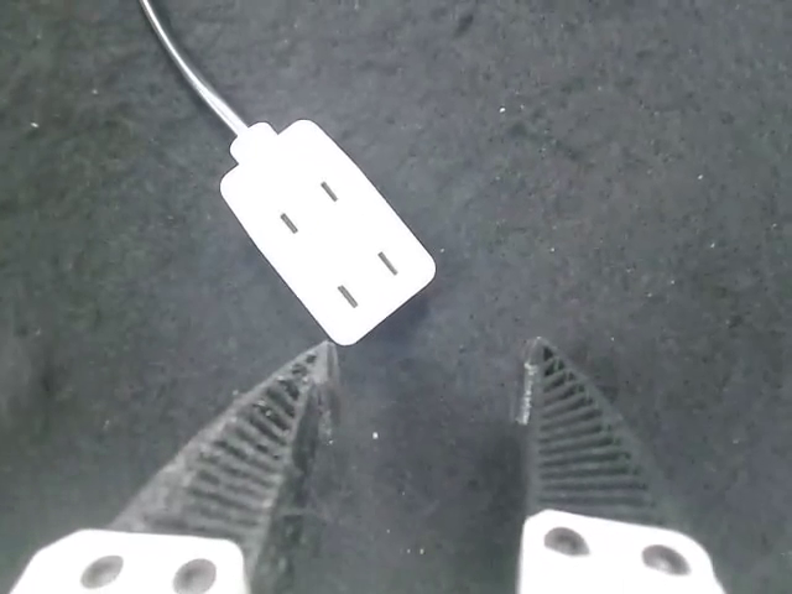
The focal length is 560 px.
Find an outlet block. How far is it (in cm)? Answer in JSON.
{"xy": [328, 248], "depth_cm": 12.9}
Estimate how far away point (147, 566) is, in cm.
7.2
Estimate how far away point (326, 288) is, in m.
0.129
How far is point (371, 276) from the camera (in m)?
0.129
